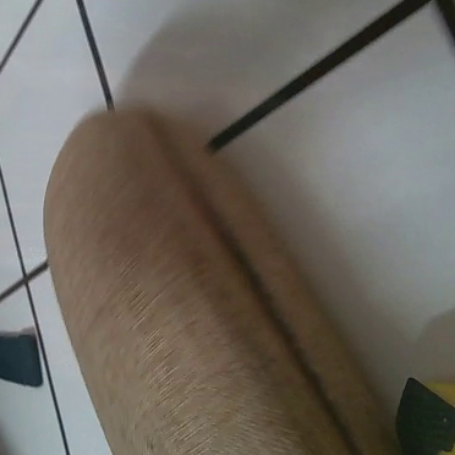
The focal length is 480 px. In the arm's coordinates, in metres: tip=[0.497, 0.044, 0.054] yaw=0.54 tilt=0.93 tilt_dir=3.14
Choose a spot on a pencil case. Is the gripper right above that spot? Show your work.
Pencil case: at (169, 338)
Where the gripper would land: (215, 397)
Offset right in the image ≈ -0.013 m
Offset up in the image ≈ 0.010 m
Image right, in the arm's axes = (cos(yaw), sin(yaw)) = (cos(0.54), sin(0.54)) = (0.858, 0.514)
Image up, in the arm's axes = (-sin(yaw), cos(yaw)) = (-0.514, 0.858)
Move = offset right × image right + offset up × image up = -0.013 × (0.858, 0.514) + 0.010 × (-0.514, 0.858) = (-0.016, 0.002) m
Target = tip + move = (0.497, 0.044) + (-0.016, 0.002) = (0.481, 0.046) m
Length of the move = √((-0.016)² + 0.002²) = 0.016 m
Lined up (within 0.02 m)? 0.016 < 0.02, so yes
